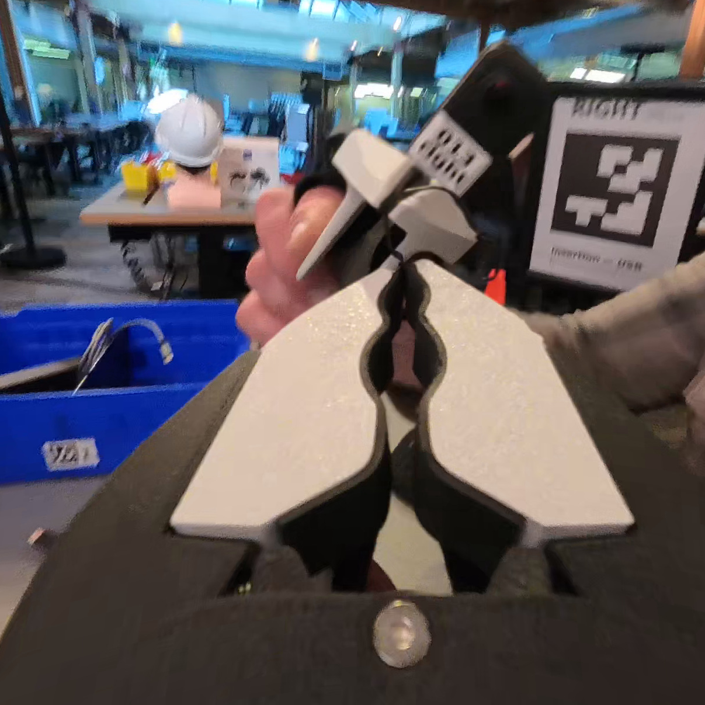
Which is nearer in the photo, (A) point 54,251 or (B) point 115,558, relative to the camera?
(B) point 115,558

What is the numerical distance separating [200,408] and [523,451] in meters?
0.05

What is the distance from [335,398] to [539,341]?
43mm

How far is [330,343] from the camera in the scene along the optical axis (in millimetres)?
97

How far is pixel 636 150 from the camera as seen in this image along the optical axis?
585 mm

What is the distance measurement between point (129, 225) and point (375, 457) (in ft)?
6.41

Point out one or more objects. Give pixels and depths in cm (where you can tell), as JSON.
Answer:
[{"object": "framed marker sign", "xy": [621, 184], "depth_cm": 61.2}, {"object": "braided silver usb cable", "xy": [167, 353]}, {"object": "thin black wire", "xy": [386, 232]}]

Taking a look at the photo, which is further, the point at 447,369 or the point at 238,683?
the point at 447,369

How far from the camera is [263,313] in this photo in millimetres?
223

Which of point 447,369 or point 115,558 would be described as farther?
point 447,369

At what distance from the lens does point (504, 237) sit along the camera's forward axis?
124.2cm

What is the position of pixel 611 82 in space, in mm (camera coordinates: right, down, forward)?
(355, -369, 573)

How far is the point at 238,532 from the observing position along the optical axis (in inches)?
2.65

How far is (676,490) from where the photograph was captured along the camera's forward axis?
0.06 meters

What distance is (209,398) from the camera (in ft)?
0.29

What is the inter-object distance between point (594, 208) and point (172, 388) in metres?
0.61

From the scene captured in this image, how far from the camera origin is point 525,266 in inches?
29.66

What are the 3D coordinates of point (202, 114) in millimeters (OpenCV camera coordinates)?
(-495, -811, 1588)
